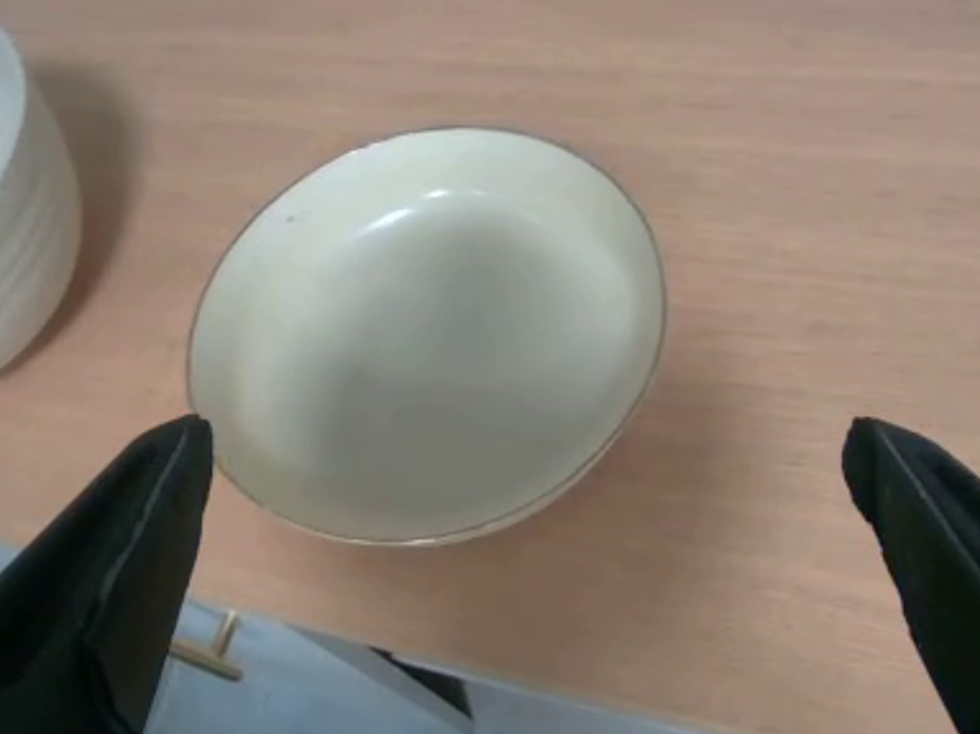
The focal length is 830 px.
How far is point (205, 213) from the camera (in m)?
0.312
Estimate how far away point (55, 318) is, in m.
0.310
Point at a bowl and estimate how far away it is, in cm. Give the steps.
Position in the image: (428, 331)
Endpoints: (193, 336), (661, 336)
Size in the image = 661 - 193 = 468 px
Physical size: about 14.2 cm
Distance from the camera = focal length * physical size / size in the image = 830 * 14.2 / 468 = 25.2 cm
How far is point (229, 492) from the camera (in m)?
0.265
